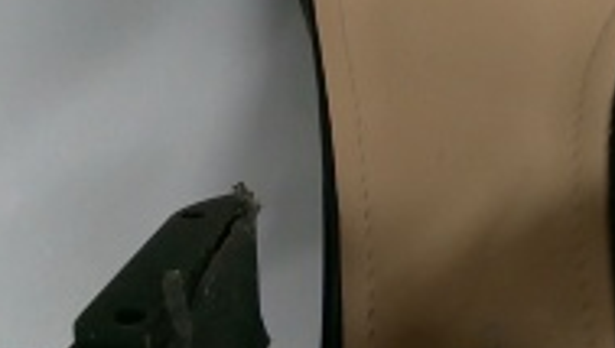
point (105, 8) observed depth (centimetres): 14.4
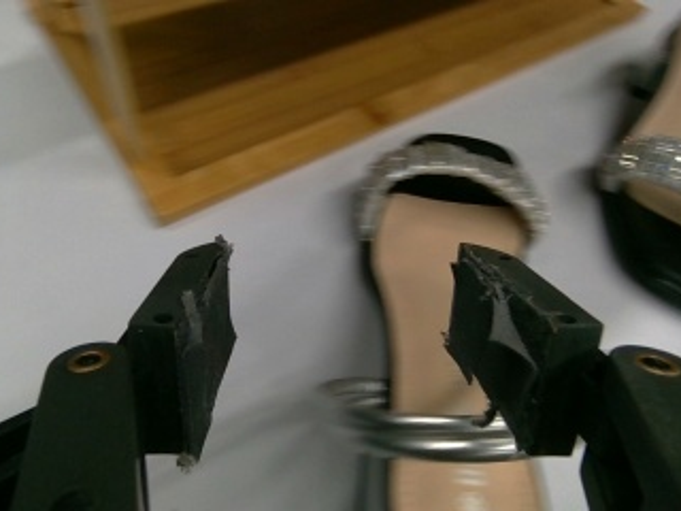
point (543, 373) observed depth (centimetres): 7.5
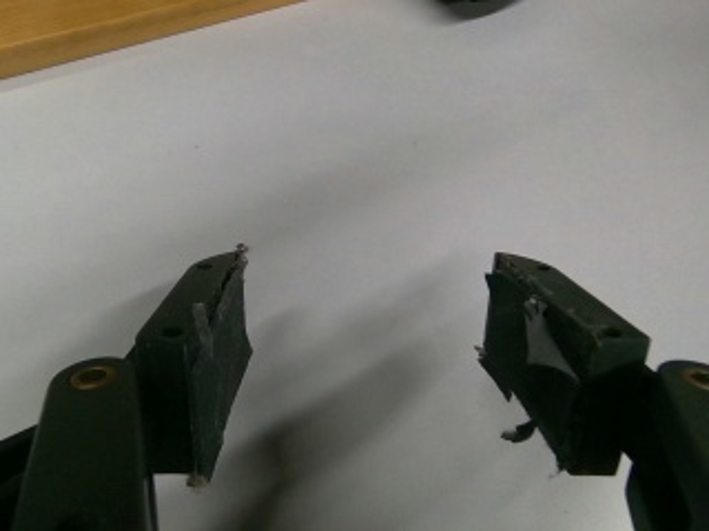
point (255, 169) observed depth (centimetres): 13.8
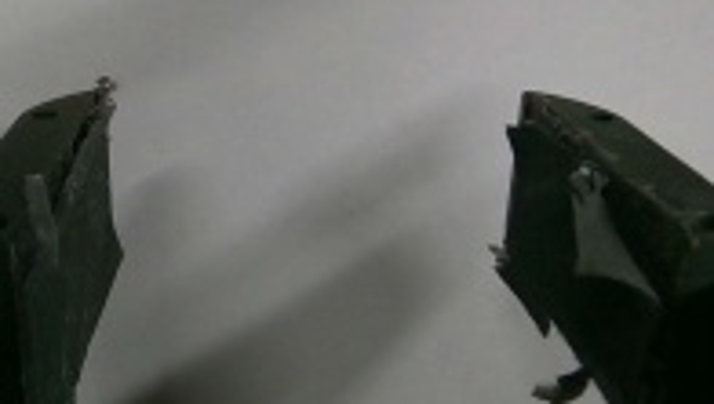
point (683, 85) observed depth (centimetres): 15.1
